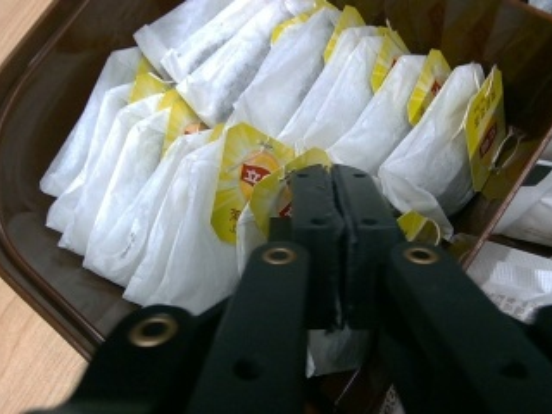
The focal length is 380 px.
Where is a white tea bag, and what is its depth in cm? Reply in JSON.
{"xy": [73, 242], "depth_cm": 11.3}
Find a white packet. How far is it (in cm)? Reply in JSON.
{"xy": [121, 64], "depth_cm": 12.5}
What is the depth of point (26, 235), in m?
0.102
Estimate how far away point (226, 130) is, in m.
0.113
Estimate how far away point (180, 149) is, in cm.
11.9
